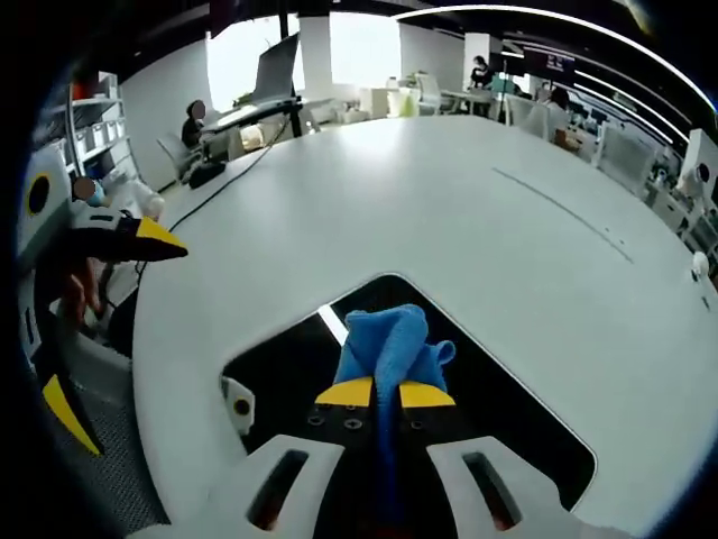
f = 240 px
Of the cloth located at column 386, row 341 and the spot at column 256, row 136, which one is farther from the camera? Answer: The more distant is the spot at column 256, row 136.
What's the camera depth reading for the spot at column 452, row 320? Answer: Somewhere near 15 cm.
What's the spatial distance between the spot at column 426, row 270 and the cloth located at column 386, row 341? Answer: Just about 9 cm.
Compute the depth of the spot at column 452, row 422 in camera coordinates. Answer: Maybe 7 cm.
Tell me: the spot at column 290, row 322 or the spot at column 195, row 247, which is nearer the camera? Answer: Going with the spot at column 290, row 322.
